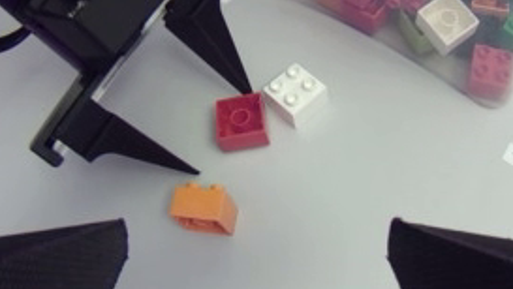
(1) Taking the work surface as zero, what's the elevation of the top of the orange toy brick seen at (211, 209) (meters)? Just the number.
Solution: 0.032
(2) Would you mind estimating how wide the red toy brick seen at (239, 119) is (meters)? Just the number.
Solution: 0.032
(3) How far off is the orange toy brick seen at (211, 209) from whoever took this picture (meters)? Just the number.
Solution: 0.242
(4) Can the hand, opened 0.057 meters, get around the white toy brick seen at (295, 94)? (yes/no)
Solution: yes
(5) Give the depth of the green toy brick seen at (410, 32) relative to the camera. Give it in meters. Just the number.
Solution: 0.278
